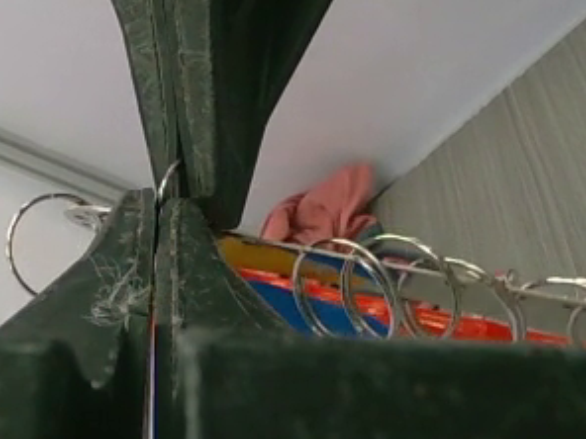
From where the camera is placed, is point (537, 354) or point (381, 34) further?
point (381, 34)

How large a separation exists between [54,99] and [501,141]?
482 millimetres

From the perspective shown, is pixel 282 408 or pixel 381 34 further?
pixel 381 34

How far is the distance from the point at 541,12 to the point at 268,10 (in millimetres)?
677

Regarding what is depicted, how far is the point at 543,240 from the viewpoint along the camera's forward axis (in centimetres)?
67.1

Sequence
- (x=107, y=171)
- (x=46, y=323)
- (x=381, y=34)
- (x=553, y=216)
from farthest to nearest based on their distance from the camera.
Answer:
1. (x=107, y=171)
2. (x=381, y=34)
3. (x=553, y=216)
4. (x=46, y=323)

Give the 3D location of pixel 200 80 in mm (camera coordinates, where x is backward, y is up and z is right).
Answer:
(-142, 26, -17)

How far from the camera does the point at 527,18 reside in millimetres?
791

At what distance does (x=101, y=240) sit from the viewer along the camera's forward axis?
4.54 inches

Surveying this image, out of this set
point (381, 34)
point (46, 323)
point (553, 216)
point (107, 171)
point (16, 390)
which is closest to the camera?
point (16, 390)

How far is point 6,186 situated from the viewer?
2.934 feet

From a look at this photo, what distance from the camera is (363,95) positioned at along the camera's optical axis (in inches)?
34.14

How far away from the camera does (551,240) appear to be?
0.665 meters

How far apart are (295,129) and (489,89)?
214 millimetres

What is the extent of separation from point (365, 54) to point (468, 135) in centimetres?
13.2

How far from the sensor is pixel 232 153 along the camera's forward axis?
0.150 metres

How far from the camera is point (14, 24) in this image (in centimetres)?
77.9

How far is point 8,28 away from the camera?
783mm

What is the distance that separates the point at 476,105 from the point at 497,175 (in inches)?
5.10

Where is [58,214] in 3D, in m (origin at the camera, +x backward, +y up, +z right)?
(-0.920, 0.004, -0.284)

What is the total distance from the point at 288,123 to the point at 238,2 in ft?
2.452

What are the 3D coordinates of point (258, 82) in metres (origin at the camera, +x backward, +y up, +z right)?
(-0.167, 0.030, -0.007)

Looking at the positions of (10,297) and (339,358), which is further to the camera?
(10,297)
